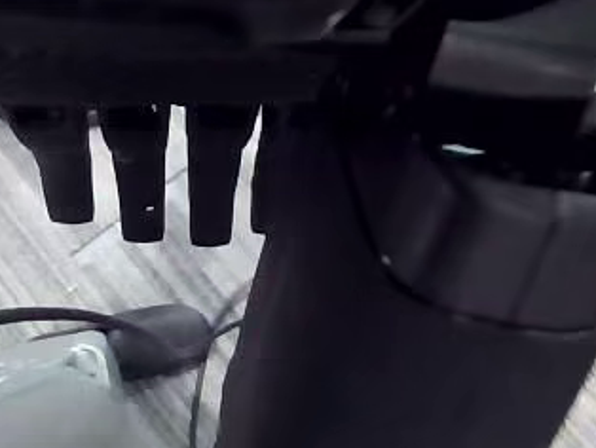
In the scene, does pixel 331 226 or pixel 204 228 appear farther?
pixel 204 228

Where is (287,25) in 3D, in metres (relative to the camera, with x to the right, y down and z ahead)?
(-0.001, -0.019, 0.057)

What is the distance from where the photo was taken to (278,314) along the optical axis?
8.4 centimetres

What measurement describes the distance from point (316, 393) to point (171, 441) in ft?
1.788

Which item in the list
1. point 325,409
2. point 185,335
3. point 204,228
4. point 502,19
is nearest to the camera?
point 502,19

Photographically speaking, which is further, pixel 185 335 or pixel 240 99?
pixel 185 335

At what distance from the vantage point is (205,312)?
1.996 feet

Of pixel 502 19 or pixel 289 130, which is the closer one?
pixel 502 19

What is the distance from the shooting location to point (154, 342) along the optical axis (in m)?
0.563

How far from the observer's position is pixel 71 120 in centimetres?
10.0

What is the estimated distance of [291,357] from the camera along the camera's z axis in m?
0.081

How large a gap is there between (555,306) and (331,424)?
31 millimetres

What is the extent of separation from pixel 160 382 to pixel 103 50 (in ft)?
1.863

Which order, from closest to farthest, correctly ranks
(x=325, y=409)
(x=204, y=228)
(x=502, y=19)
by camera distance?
(x=502, y=19)
(x=325, y=409)
(x=204, y=228)

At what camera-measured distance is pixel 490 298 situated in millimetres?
65

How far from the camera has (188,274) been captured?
2.027 ft

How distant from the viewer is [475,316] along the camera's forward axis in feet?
0.216

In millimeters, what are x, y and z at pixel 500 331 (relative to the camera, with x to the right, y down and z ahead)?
(22, 12, 67)

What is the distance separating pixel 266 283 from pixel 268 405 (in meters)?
0.018

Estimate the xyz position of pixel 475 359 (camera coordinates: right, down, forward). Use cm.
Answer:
(2.0, 1.6, 6.9)

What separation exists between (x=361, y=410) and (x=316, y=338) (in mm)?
11

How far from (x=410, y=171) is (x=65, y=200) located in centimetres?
9.1

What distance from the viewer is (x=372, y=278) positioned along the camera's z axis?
6.9 cm
